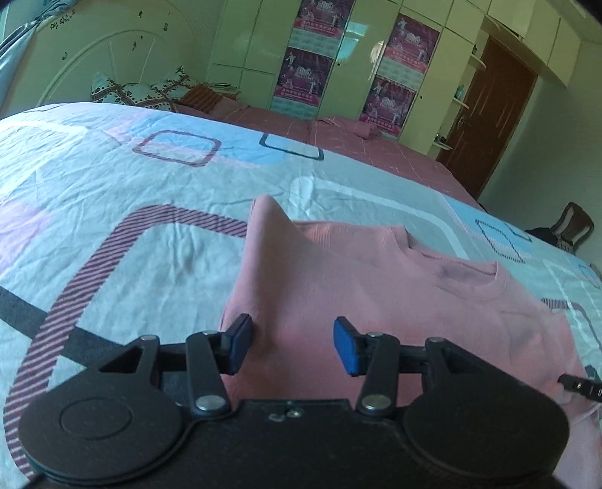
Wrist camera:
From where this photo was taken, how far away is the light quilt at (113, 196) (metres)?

0.224 metres

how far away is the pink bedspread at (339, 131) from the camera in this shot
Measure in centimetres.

150.3 centimetres

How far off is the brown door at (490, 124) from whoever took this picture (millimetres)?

2469 millimetres

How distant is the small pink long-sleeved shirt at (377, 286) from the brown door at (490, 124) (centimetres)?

339.5 centimetres

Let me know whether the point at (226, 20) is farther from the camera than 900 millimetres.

yes

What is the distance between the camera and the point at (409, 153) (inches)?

65.8 inches

